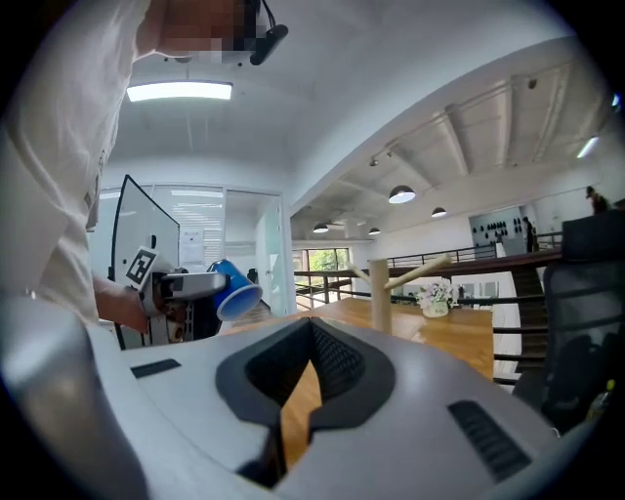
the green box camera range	can't see any green box
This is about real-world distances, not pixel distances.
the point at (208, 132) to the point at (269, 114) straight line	1.17 meters
